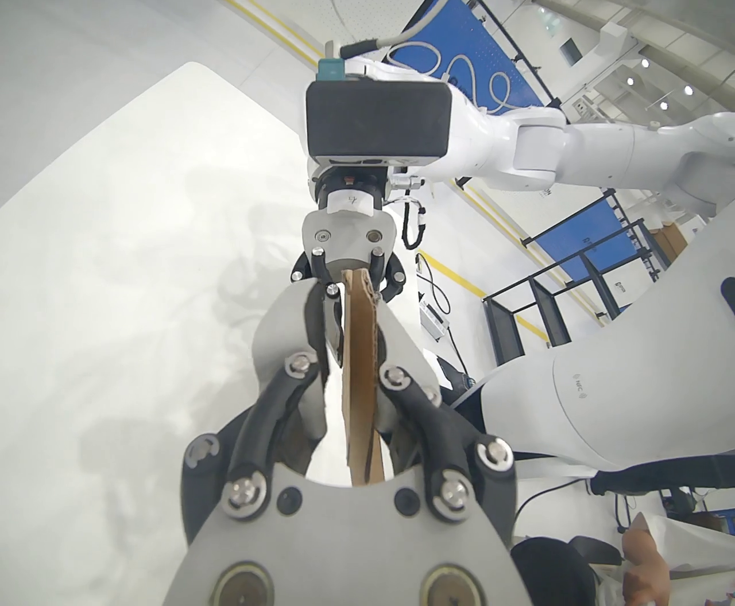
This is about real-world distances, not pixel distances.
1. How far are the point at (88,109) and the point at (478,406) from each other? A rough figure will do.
distance from the point at (88,109) to the point at (478,406) is roughly 167 cm
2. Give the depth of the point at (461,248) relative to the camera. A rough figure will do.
The range from the camera to the point at (461,248) is 247 cm.
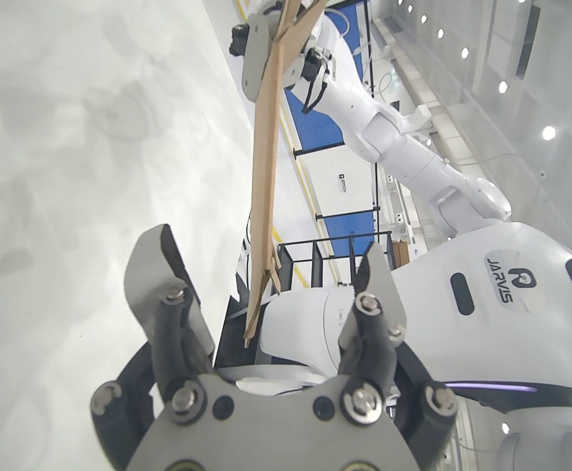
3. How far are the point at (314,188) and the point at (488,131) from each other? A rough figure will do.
distance from the point at (314,188) to the point at (488,131) is roughly 332 cm
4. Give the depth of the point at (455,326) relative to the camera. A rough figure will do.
The range from the camera to the point at (455,326) is 35 cm.
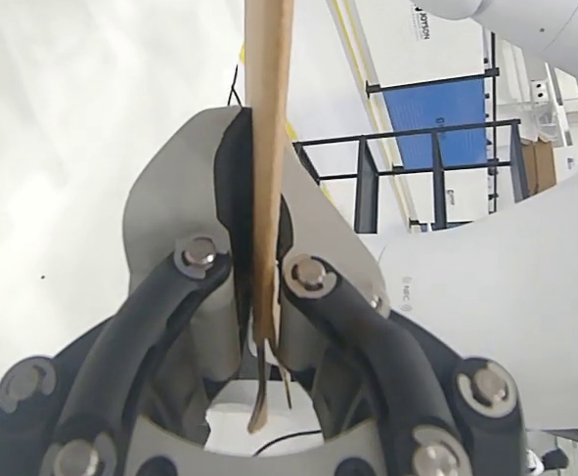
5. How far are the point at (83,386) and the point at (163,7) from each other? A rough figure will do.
distance from the point at (83,386) to the point at (163,7) is roughly 46 cm
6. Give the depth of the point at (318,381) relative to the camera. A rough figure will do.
The range from the camera to the point at (318,381) is 9 cm.
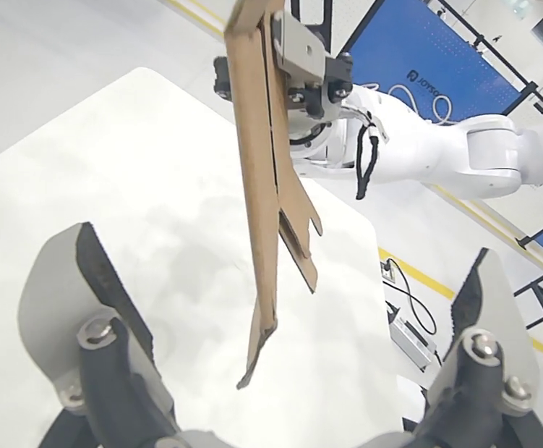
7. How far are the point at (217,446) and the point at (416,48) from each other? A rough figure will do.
distance from the point at (217,446) to the point at (416,48) is roughly 327 cm
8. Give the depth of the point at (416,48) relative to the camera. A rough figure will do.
The range from the camera to the point at (416,48) is 273 cm.
